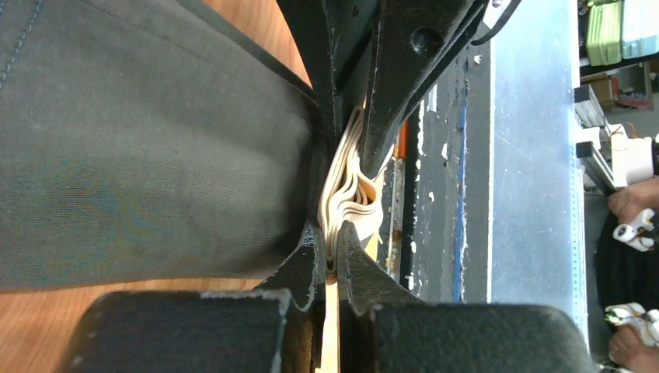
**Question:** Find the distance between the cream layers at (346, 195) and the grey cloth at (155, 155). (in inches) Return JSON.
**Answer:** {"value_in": 2.8}

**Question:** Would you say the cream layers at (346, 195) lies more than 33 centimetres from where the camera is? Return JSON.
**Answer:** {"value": false}

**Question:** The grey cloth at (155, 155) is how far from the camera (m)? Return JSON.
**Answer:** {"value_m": 0.107}

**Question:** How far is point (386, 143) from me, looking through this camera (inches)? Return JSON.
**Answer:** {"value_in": 5.2}

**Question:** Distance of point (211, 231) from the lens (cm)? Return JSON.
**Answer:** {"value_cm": 12.0}

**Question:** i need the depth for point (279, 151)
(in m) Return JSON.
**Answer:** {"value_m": 0.145}

